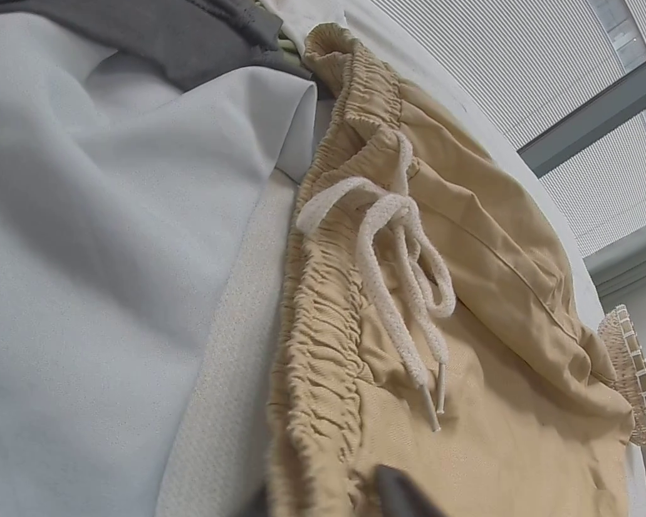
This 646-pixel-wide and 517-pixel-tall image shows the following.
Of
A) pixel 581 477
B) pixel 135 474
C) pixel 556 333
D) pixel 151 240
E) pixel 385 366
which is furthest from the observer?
pixel 581 477

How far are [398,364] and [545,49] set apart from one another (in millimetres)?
1430

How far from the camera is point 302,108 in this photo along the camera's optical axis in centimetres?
13.7

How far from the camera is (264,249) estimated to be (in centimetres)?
12.2

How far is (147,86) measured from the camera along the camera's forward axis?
9.9cm

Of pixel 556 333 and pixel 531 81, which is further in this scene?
pixel 531 81

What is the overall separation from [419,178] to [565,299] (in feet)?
0.533

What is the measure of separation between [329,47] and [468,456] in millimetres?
257

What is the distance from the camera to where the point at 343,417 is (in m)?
0.082

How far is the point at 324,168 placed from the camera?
147 millimetres

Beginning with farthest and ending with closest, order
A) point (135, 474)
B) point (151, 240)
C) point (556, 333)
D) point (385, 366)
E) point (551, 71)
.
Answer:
point (551, 71), point (556, 333), point (385, 366), point (151, 240), point (135, 474)

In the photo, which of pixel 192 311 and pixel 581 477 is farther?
pixel 581 477

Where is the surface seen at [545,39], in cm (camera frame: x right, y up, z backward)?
(79.6, 82.8, -92.7)

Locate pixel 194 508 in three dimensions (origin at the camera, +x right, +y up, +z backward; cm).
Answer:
(-3.3, -6.2, -6.3)

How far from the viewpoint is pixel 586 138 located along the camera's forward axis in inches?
41.74

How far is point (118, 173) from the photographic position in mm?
77

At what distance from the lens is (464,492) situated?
113 millimetres

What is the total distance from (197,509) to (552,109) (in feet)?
5.239

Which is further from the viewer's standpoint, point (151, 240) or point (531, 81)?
point (531, 81)

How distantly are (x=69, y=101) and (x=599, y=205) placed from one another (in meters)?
1.853

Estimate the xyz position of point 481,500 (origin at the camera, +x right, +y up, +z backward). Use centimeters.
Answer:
(7.6, -11.3, -11.7)

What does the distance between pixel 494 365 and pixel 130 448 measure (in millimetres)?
199

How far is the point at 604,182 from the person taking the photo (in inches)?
46.64
